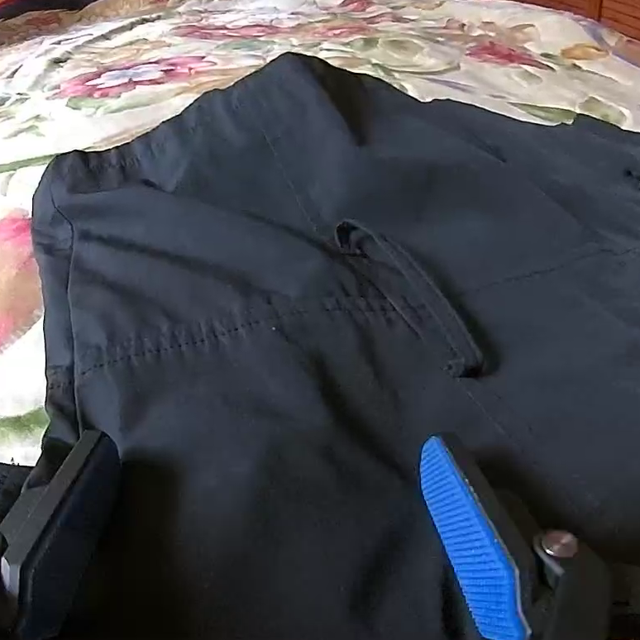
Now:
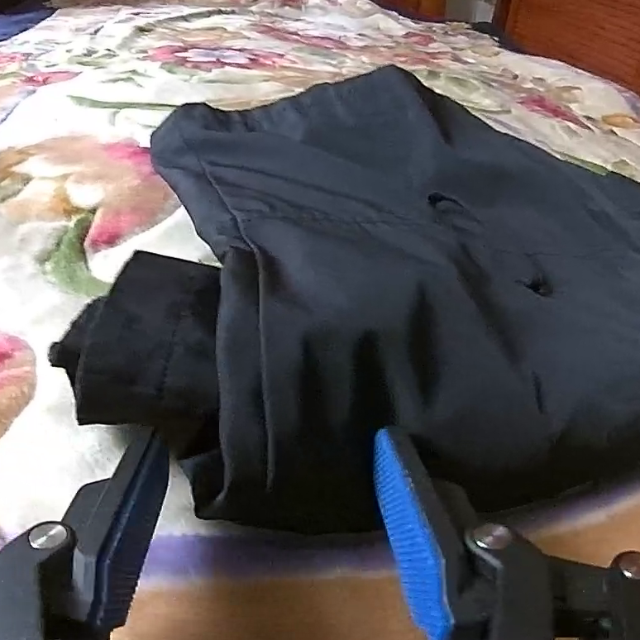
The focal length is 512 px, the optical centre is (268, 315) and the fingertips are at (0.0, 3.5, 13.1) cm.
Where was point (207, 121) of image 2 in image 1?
[75, 180]
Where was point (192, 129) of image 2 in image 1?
[61, 193]
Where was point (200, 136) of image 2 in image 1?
[68, 202]
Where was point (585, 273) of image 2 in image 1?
[550, 306]
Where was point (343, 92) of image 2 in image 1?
[232, 101]
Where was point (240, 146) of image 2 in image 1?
[110, 208]
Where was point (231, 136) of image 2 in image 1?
[100, 196]
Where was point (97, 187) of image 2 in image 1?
out of view
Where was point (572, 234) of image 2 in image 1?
[531, 239]
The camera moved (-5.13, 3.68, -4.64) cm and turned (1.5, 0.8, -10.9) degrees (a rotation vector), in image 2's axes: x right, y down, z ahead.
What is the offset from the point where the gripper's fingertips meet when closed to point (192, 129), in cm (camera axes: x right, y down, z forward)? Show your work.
Match in image 1: (61, 193)
Lens distortion: too large to triangulate
Depth ≈ 28.5 cm
Right of the camera ≈ -4.5 cm
Down from the camera ≈ -10.9 cm
Offset = (right, down, depth) − fingertips = (-4.5, -10.9, 28.5) − (0.0, 3.5, 13.1) = (-4.5, -14.4, 15.4) cm
Would closing now pinch that exact spot? no
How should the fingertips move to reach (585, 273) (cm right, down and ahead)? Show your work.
Match in image 1: (550, 306)
Lens distortion: too large to triangulate
Depth ≈ 19.2 cm
Right of the camera ≈ 13.8 cm
Down from the camera ≈ -1.8 cm
Offset = (right, down, depth) − fingertips = (13.8, -1.8, 19.2) − (0.0, 3.5, 13.1) = (13.8, -5.3, 6.1) cm
Would closing now pinch that exact spot? no
